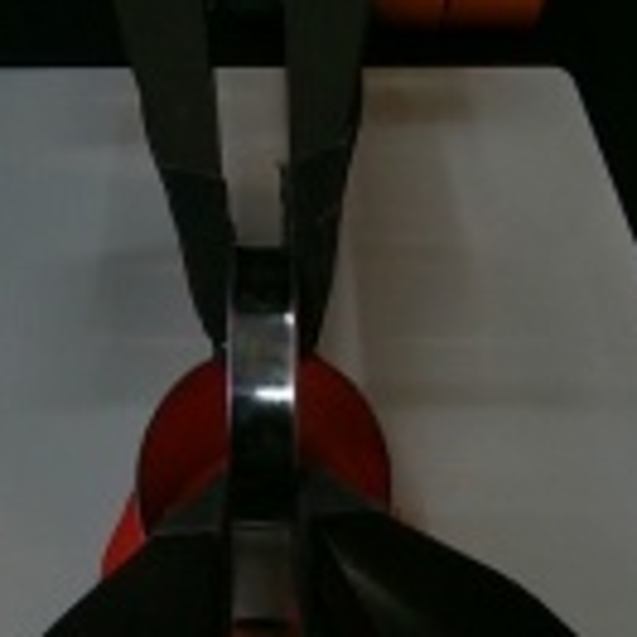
> What is the depth value of pixel column 504, row 258?
about 25.8 centimetres
> Please give distance of pixel column 74, row 567 from pixel column 127, row 369.
about 5.1 centimetres
> Depth estimate for pixel column 127, row 369, please.
about 22.3 centimetres
> Can you tell me whether pixel column 436, row 296 or pixel column 84, row 427 is closer to the camera?
pixel column 84, row 427
> Can you tell how far pixel column 214, row 378 is from the camera?
about 17.6 centimetres
> Depth estimate for pixel column 74, row 567, please.
about 18.7 centimetres
> Estimate depth: pixel column 586, row 576.
about 19.7 centimetres
